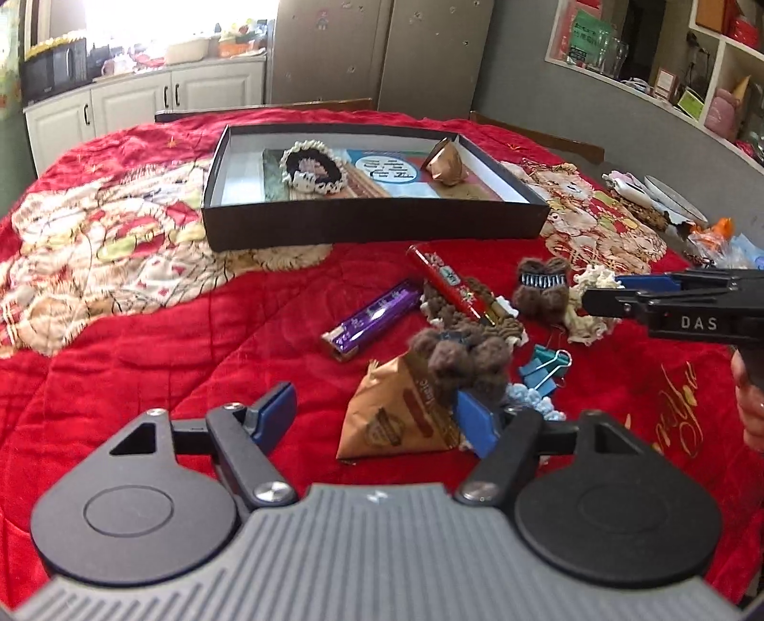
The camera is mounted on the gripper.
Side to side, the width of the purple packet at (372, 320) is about 18 millimeters.
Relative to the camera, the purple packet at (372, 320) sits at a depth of 213 millimeters.
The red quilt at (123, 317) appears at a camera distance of 191 millimeters.
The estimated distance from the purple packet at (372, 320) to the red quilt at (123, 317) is 167 millimeters.
